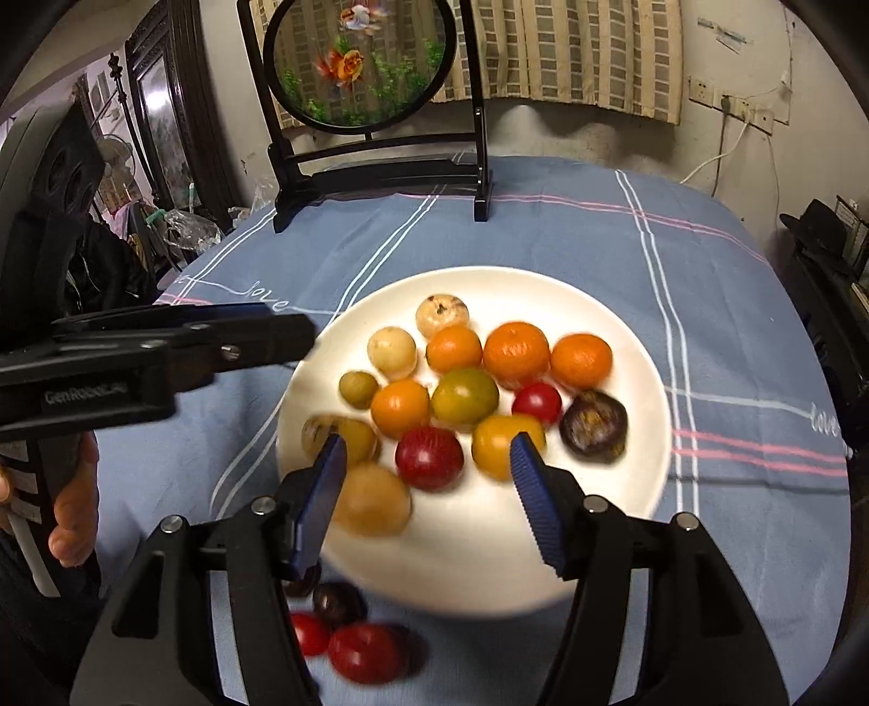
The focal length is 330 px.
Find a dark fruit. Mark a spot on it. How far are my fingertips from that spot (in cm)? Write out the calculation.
Where the fingertips would meet: at (433, 447), depth ≈ 12.9 cm
Dark fruit: at (429, 456), depth ≈ 16.9 cm
Forward = object depth - fingertip depth = 16.9 - 12.9 = 4.0 cm
Right of the fingertips ≈ -0.1 cm
Down from the fingertips ≈ 1.6 cm
Total distance = sqrt(forward^2 + right^2 + down^2) = sqrt(4.0^2 + (-0.1)^2 + 1.6^2) = 4.3 cm
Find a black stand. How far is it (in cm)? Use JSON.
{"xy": [300, 189], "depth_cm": 51.1}
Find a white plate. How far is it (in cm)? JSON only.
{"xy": [466, 555], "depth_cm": 16.1}
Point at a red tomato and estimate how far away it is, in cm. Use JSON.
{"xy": [538, 401], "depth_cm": 19.3}
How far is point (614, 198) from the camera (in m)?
0.390
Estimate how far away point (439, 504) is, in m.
0.185
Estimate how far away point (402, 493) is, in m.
0.170
